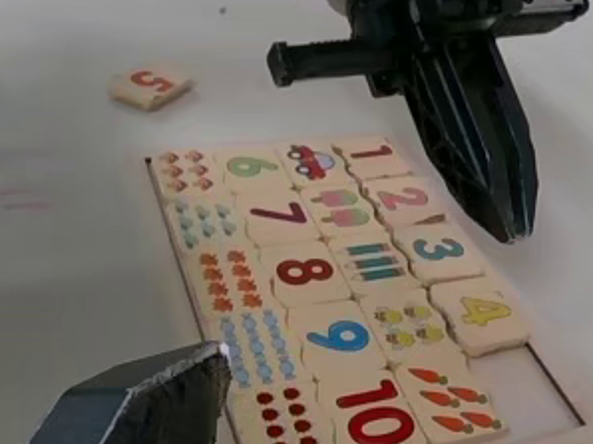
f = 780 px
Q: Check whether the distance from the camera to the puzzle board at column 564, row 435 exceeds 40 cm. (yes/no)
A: no
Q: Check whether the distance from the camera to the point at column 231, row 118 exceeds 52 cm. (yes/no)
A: no
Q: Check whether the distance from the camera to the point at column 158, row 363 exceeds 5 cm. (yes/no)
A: yes
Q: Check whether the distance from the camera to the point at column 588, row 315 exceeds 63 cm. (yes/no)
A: no
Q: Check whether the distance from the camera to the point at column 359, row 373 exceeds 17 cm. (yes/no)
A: yes
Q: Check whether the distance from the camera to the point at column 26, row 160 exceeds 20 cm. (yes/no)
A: yes
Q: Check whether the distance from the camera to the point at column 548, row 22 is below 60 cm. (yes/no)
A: yes
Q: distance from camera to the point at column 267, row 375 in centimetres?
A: around 25.1 cm
